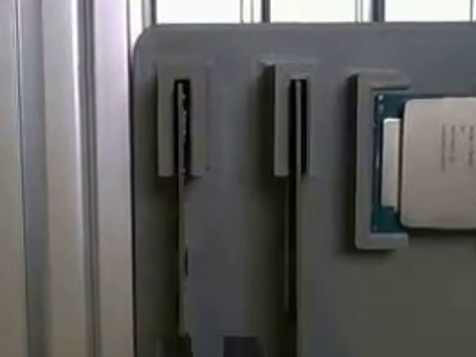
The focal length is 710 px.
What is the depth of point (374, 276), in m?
0.246
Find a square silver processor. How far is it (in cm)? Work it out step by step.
Location: (462, 141)
Edges: (459, 98), (459, 228)
Apparent size = 228 - 98 = 130 px
Physical size ≈ 4.2 cm
Distance from the camera = focal length · physical size / apparent size = 710 · 4.2 / 130 = 22.9 cm
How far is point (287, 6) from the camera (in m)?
0.246
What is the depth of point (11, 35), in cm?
25.2
